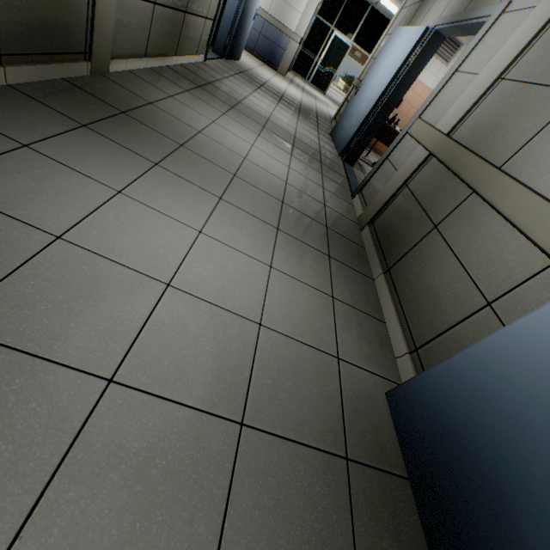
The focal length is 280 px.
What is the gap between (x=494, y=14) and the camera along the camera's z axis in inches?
101

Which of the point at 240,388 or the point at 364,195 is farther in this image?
the point at 364,195

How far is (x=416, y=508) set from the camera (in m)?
1.19

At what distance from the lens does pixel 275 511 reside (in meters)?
0.93

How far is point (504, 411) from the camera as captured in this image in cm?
101

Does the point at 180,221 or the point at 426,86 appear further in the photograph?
the point at 426,86

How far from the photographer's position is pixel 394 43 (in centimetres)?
472

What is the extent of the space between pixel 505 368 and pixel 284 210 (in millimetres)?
1912

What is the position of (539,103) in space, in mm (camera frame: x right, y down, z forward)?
(1649, -1070, 1716)

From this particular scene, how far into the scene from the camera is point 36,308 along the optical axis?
3.22 feet

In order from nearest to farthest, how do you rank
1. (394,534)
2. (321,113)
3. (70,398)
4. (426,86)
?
(70,398) < (394,534) < (426,86) < (321,113)

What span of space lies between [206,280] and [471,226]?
66.6 inches

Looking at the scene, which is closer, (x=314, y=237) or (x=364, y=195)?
(x=314, y=237)

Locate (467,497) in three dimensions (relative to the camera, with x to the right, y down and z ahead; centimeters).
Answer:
(71, 82, 101)

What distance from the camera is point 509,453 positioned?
3.13 feet

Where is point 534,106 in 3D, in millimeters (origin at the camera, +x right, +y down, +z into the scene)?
(1639, -1059, 1733)

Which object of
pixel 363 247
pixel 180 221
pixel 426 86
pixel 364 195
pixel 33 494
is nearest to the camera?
pixel 33 494

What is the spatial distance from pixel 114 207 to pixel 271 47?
10279 millimetres

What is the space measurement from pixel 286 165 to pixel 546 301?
281cm

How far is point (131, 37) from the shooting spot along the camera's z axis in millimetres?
2756

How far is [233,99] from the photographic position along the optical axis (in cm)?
422

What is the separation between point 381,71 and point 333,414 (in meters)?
5.61

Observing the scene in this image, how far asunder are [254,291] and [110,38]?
2.69 metres
